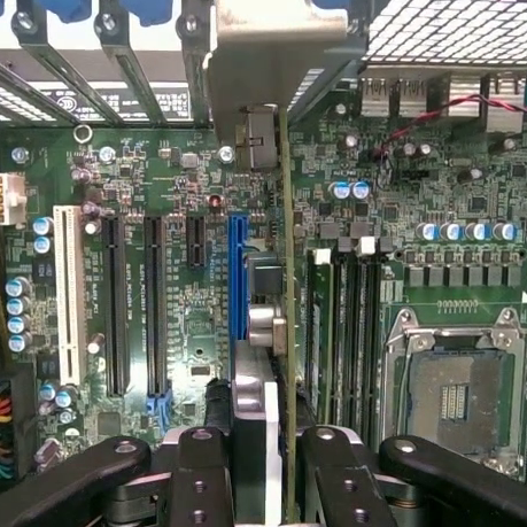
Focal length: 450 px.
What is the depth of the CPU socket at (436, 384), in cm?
24.9
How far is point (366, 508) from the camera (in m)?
0.076
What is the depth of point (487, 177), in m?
0.230
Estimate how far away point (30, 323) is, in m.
0.225
